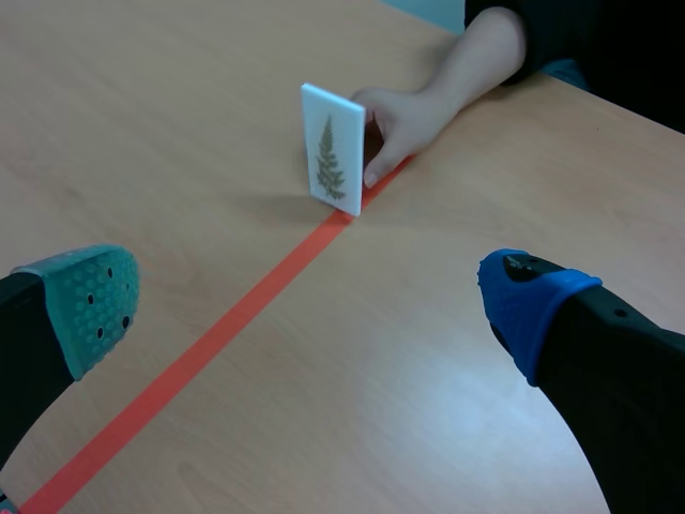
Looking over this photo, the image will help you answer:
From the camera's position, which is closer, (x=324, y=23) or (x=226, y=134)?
(x=226, y=134)

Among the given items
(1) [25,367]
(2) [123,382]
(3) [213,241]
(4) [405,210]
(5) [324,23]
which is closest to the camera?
(1) [25,367]

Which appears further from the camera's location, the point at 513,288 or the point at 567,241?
the point at 567,241

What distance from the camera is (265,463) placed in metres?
0.291

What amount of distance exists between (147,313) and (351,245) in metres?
0.186

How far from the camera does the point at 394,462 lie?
0.297m

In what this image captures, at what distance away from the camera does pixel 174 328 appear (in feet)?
1.113

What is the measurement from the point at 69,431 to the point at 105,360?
53mm

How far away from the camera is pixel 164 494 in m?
0.276

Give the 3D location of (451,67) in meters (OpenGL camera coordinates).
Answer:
(0.108, 0.199, -0.442)

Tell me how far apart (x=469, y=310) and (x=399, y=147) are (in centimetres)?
16.8

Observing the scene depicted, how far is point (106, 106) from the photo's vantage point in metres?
0.477

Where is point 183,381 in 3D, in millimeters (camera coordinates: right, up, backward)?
(-126, -97, -317)

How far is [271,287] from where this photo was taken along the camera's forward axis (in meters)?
0.366

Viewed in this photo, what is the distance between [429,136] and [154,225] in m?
0.279

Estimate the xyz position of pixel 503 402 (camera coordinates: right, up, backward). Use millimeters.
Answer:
(120, -115, -324)

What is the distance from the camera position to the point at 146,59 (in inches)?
20.91

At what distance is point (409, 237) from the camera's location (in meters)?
0.406

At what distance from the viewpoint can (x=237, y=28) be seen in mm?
584

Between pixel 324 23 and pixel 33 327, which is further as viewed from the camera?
pixel 324 23

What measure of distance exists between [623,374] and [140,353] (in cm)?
33.7

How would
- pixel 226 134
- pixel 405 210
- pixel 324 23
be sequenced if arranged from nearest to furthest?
pixel 405 210, pixel 226 134, pixel 324 23

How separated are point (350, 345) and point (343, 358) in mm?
12
